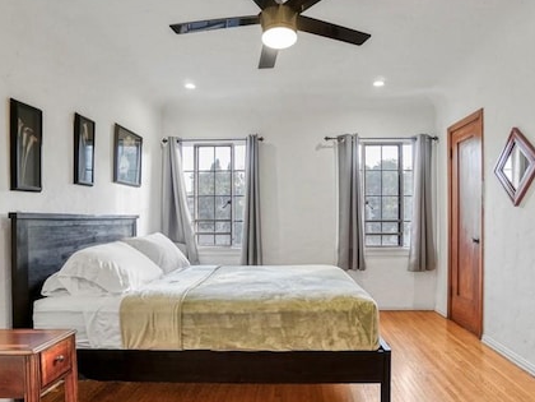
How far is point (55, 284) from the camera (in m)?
2.377
